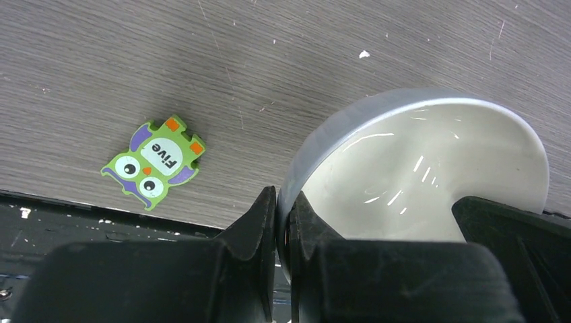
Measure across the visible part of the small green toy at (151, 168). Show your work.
Real span ≈ 6.5 cm
Edges: (128, 194), (184, 133)
Span in pixels = √((184 - 128)² + (194 - 133)²) = 83 px
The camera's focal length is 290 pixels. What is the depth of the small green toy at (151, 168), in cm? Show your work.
Distance = focal length · real span / span in pixels = 290 · 6.5 / 83 = 22.7 cm
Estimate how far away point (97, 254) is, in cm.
3.3
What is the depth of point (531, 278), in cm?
12.1
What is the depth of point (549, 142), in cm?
34.7
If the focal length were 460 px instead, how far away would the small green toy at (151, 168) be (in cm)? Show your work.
Distance = focal length · real span / span in pixels = 460 · 6.5 / 83 = 36.0 cm
